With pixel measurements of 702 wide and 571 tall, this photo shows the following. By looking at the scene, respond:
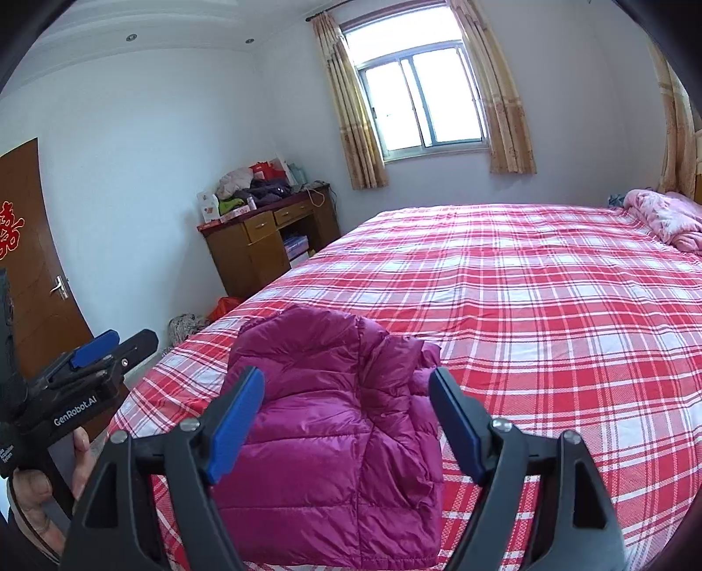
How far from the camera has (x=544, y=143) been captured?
1.31m

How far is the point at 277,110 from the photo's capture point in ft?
7.61

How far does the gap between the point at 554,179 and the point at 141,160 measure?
3.19m

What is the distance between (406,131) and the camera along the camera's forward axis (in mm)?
1982

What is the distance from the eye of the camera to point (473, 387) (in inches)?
11.59

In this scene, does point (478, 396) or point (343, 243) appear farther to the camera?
point (343, 243)

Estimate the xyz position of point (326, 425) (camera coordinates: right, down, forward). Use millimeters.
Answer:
(-15, 116, 231)

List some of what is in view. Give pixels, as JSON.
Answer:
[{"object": "brown door", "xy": [31, 264]}]

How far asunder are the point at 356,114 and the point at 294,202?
3.180ft

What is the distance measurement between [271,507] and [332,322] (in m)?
0.24

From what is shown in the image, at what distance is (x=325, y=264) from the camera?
0.85 m

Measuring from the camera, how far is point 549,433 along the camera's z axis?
0.646ft

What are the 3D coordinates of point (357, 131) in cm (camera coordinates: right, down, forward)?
(12.5, -147.8, 200.2)

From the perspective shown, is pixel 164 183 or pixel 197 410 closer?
pixel 197 410

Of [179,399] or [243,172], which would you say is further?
[243,172]

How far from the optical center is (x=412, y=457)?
0.20 m

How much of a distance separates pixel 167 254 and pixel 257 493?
7.051ft

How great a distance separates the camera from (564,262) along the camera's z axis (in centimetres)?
48.3
